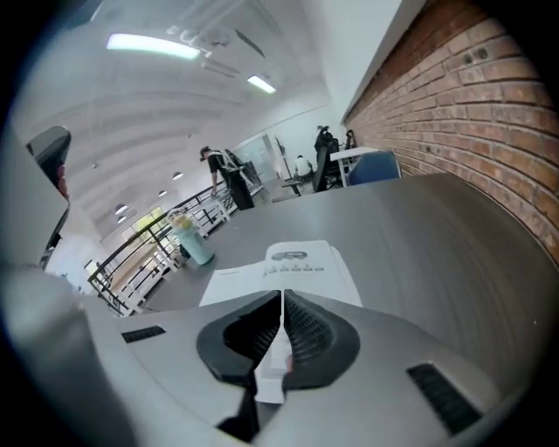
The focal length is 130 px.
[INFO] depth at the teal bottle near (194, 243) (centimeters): 41.3
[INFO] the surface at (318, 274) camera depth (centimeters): 25.5
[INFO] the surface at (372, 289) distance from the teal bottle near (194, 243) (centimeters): 51.6
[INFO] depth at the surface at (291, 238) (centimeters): 39.9
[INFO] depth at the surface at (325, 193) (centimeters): 60.0
